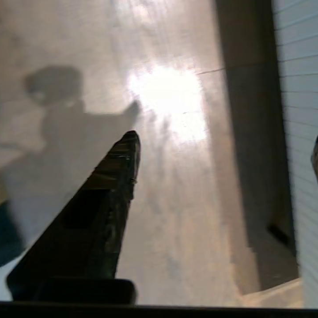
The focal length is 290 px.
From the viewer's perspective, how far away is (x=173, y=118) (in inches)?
19.67

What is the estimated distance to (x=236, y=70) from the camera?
49.6 centimetres

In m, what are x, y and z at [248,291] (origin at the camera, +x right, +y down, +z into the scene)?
(0.196, 0.291, 0.602)

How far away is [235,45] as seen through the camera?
48.6 cm

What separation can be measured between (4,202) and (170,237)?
283 millimetres

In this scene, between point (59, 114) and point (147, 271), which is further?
point (147, 271)

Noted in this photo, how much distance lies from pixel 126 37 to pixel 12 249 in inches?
15.50

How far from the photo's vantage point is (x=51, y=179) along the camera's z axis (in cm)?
49.4

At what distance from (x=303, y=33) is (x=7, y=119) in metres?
0.436

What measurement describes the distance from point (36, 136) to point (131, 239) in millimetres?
238

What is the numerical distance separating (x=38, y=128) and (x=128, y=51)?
7.33 inches

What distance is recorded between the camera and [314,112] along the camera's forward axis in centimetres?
33.5

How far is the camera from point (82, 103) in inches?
18.74

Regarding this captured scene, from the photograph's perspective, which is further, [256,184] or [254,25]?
[256,184]

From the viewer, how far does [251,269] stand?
59.1 centimetres

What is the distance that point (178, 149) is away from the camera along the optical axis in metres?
0.512

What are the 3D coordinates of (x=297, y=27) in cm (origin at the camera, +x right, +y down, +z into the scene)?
(17.2, -16.5, 33.6)

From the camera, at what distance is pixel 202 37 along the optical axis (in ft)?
1.563

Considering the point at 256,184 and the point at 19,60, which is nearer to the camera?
the point at 19,60

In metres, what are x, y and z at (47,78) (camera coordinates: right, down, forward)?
(-0.168, -0.123, 0.462)

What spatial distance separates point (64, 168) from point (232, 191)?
0.999 feet
